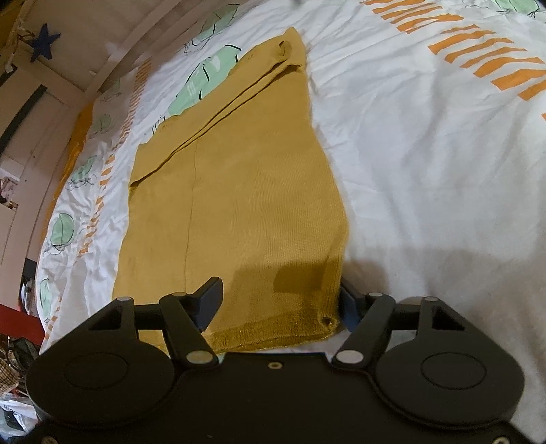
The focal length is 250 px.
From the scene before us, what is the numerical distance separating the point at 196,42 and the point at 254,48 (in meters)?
0.50

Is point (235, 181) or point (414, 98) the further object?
point (235, 181)

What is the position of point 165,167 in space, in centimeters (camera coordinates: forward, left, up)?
(39.9, 18.8, 9.3)

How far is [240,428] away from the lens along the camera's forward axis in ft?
0.12

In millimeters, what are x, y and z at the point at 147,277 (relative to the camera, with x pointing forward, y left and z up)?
(296, 166, -72)

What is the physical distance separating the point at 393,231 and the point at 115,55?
1430 mm

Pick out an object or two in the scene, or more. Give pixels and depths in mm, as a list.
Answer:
- bedcover [427, 154]: 131 mm

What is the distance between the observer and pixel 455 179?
10.6cm

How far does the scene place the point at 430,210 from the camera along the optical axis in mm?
113

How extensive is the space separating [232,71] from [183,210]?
0.28 m

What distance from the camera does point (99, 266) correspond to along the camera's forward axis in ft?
1.36

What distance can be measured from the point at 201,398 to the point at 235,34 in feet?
2.18

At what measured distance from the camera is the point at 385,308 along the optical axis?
0.261 feet

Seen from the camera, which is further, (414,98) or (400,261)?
(414,98)

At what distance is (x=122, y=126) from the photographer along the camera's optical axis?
75.8 centimetres

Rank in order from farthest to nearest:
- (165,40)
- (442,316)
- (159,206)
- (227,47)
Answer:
(165,40)
(227,47)
(159,206)
(442,316)

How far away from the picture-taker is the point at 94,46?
0.82 metres

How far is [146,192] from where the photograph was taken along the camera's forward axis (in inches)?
15.89
